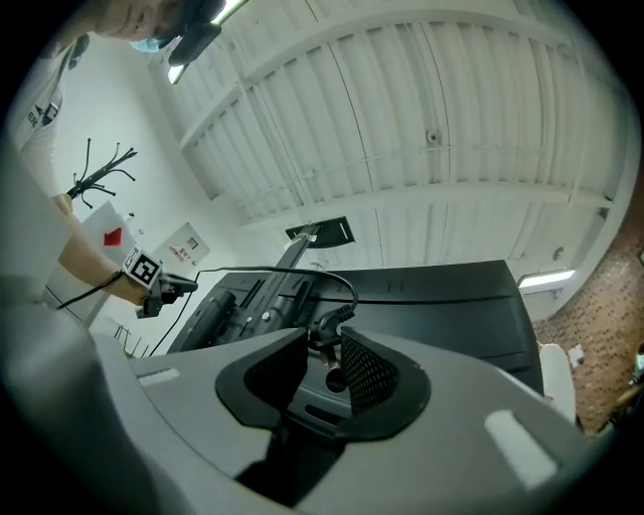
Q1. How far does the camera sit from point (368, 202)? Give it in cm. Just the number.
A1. 135.4

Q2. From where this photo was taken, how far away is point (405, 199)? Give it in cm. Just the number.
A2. 122.9

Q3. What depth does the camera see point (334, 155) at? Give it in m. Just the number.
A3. 1.273

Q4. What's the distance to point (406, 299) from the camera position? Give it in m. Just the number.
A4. 0.285

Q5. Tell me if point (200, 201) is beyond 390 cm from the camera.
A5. no

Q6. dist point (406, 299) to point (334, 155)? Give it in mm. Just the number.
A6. 1429

